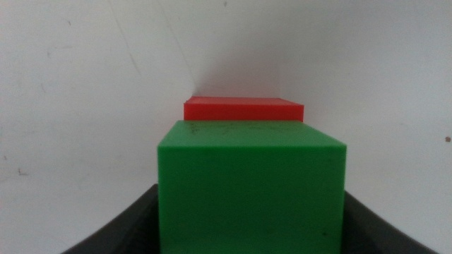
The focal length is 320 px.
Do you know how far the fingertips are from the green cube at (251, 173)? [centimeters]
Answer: Approximately 3.6 centimeters.
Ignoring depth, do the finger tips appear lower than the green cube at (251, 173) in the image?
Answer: Yes.
